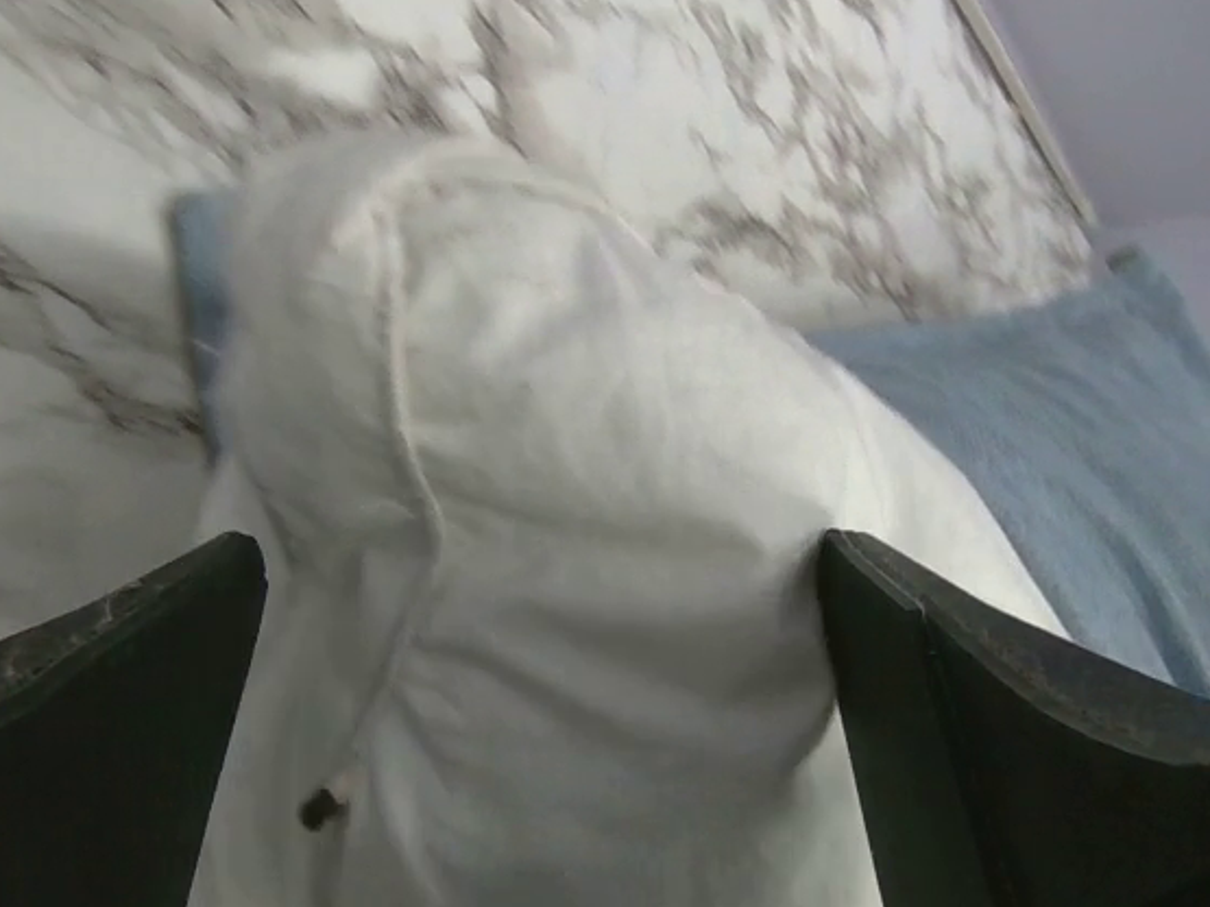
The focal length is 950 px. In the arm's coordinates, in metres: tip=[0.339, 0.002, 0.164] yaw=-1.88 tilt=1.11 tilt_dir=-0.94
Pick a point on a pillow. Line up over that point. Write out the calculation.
Pillow: at (559, 456)
Going straight down, the gripper lands at: (546, 552)
Offset right in the picture ≈ -0.010 m
Offset up in the picture ≈ 0.017 m
Picture right, in the arm's axes = (cos(yaw), sin(yaw)) = (cos(-1.88), sin(-1.88)) = (-0.304, -0.953)
Picture up, in the arm's axes = (-sin(yaw), cos(yaw)) = (0.953, -0.304)
Move = offset right × picture right + offset up × picture up = -0.010 × (-0.304, -0.953) + 0.017 × (0.953, -0.304) = (0.019, 0.004) m
Target = tip + move = (0.339, 0.002) + (0.019, 0.004) = (0.358, 0.006) m
Distance to move = √(0.019² + 0.004²) = 0.019 m
Already lined up (within 0.02 m)? 0.019 < 0.02, so yes
